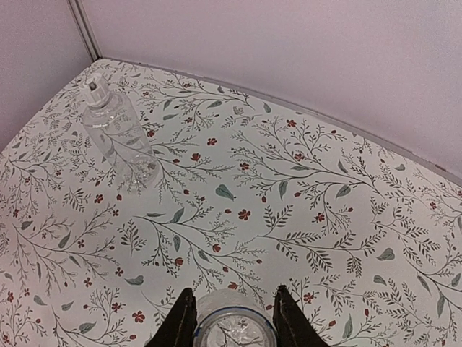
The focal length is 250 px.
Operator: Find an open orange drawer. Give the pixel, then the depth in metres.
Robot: no open orange drawer visible
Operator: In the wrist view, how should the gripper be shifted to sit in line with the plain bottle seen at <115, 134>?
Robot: 0.142 metres to the left / 0.012 metres up
